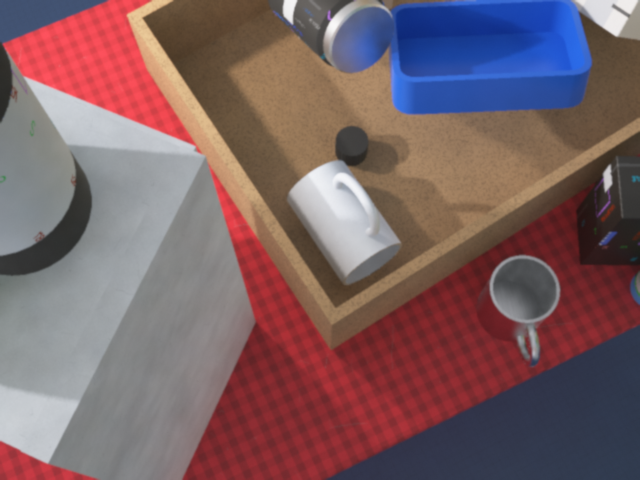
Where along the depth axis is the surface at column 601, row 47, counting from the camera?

1.113 meters

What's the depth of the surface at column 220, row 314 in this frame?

0.820 meters

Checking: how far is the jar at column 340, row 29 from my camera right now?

0.916 meters

